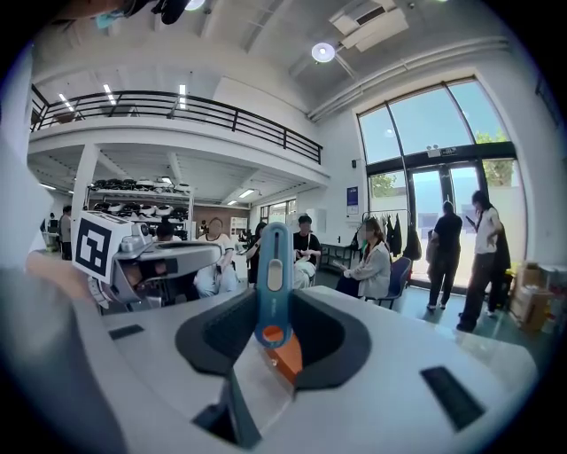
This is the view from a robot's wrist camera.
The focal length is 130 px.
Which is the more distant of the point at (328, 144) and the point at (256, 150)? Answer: the point at (328, 144)
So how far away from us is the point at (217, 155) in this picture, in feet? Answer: 6.8 feet
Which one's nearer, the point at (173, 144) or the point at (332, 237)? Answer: the point at (173, 144)
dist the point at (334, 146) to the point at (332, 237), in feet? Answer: 8.3 feet
